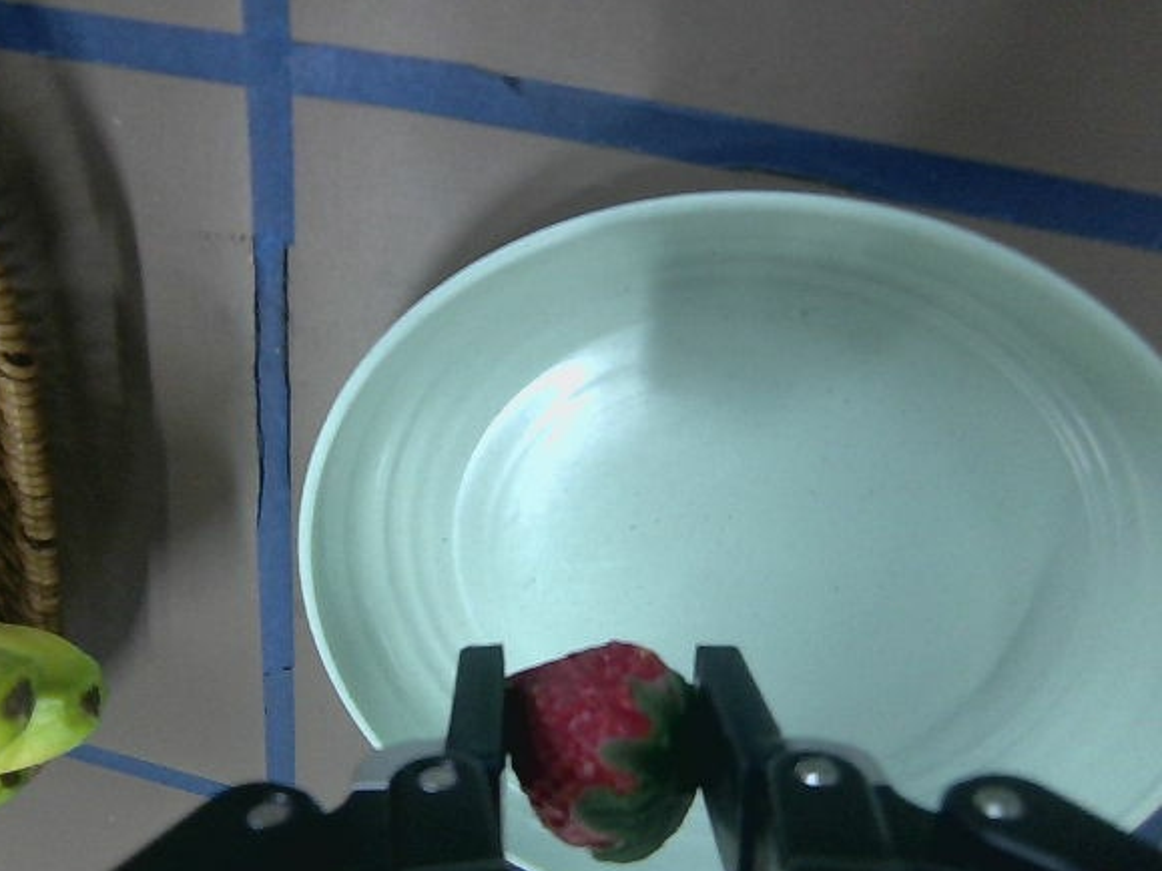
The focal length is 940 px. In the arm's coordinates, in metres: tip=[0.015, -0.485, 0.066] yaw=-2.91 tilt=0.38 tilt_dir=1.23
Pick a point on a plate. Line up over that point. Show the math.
Plate: pixel (825, 434)
Where the gripper would land: (603, 698)
Gap right in the image ~ 0.036 m
Gap up in the image ~ 0.021 m
Image right, in the arm's axes = (cos(yaw), sin(yaw)) = (cos(-2.91), sin(-2.91)) = (-0.973, -0.230)
Image up, in the arm's axes = (-sin(yaw), cos(yaw)) = (0.230, -0.973)
Move = gap right * image right + gap up * image up = 0.036 * (-0.973, -0.230) + 0.021 * (0.230, -0.973) = (-0.030, -0.029) m
New position = tip + move = (0.015, -0.485) + (-0.030, -0.029) = (-0.015, -0.514) m
Distance to move = sqrt((-0.030)**2 + (-0.029)**2) = 0.042 m
Lined up before the move (within 0.02 m)? 0.042 >= 0.02, so no
